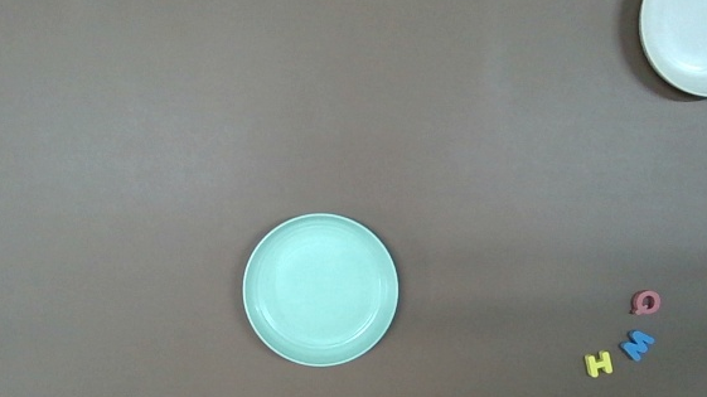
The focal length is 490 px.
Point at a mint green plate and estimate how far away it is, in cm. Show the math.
Pixel: (321, 285)
Edges: (243, 289), (397, 289)
Apparent size = 397 - 243 = 154 px
True size ≈ 19.9 cm
Distance = focal length * true size / apparent size = 490 * 19.9 / 154 = 63.3 cm
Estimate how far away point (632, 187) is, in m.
0.65
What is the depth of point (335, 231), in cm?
64.0
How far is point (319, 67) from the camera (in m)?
0.63
